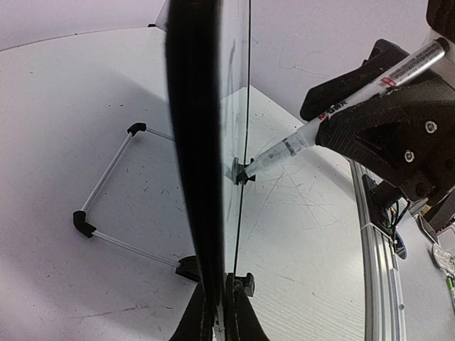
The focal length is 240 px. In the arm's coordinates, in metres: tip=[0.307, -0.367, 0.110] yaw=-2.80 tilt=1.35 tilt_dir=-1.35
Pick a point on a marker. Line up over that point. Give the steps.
Marker: pixel (421, 60)
Going straight down, the gripper lands at: (157, 327)
Gap right in the image: about 0.047 m
Gap up in the image: about 0.058 m
Image right, in the arm's axes = (cos(yaw), sin(yaw)) = (cos(-2.80), sin(-2.80)) = (-0.942, -0.335)
Image up, in the arm's axes = (-sin(yaw), cos(yaw)) = (0.335, -0.942)
Move = gap right * image right + gap up * image up = 0.047 * (-0.942, -0.335) + 0.058 * (0.335, -0.942) = (-0.025, -0.070) m
New position = tip + move = (0.307, -0.367) + (-0.025, -0.070) = (0.282, -0.437) m
Length of the move = sqrt((-0.025)^2 + (-0.070)^2) = 0.074 m
Lined up before the move (within 0.02 m)? 0.074 >= 0.02, so no
